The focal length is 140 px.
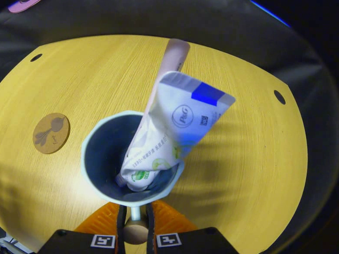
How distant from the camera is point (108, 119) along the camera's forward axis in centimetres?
10.1

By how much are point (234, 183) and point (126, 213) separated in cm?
17.7

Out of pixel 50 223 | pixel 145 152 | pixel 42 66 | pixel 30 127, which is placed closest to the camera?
pixel 145 152

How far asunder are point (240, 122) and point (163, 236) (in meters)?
0.25

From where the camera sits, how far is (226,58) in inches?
13.87

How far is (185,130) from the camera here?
6.7cm

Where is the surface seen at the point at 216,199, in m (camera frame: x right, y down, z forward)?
(0.079, 0.120, 0.177)

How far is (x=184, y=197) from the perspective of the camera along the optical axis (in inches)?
6.74

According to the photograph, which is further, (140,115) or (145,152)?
(140,115)

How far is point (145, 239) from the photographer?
0.07m

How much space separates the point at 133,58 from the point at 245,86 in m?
0.28

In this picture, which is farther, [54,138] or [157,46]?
[157,46]

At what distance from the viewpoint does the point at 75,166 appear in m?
0.16

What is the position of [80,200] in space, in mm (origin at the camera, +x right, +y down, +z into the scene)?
(-120, 118, 140)

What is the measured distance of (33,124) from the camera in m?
0.17

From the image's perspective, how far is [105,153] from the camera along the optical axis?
11.7 cm

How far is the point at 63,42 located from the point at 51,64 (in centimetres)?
18.0
